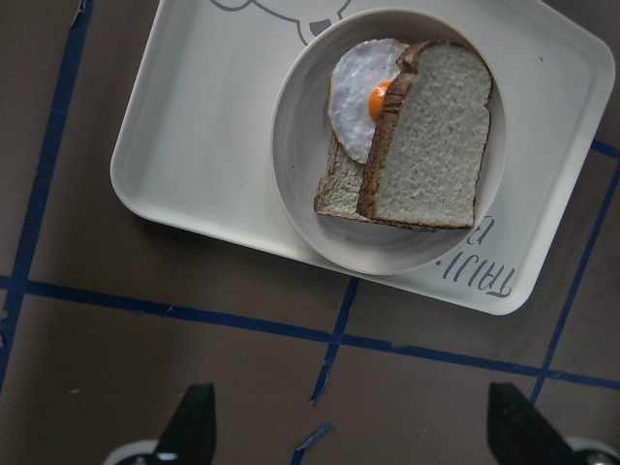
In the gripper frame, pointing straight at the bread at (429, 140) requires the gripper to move up.
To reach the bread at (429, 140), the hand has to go right.
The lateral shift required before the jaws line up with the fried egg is 23 mm right.
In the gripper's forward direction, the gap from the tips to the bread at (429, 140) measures 157 mm.
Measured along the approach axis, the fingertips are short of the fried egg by 173 mm.
